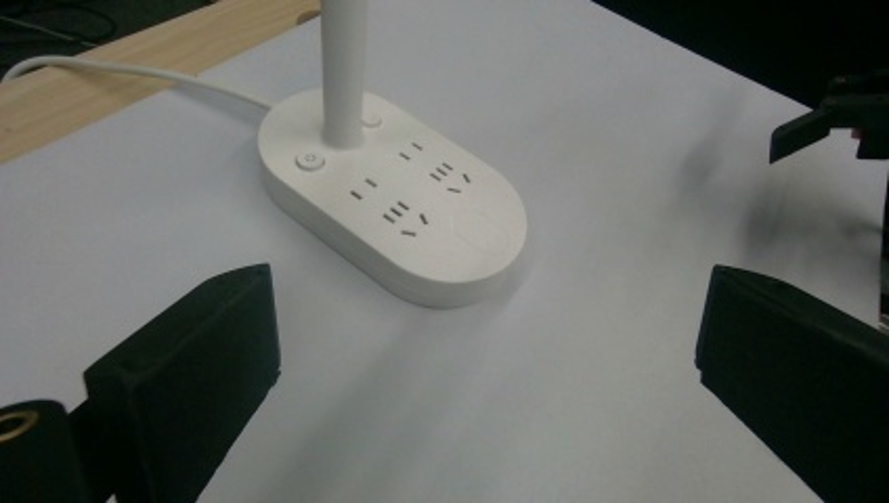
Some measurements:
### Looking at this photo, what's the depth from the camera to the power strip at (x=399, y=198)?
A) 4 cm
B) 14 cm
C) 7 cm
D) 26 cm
D

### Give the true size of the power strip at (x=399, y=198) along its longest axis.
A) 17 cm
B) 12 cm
A

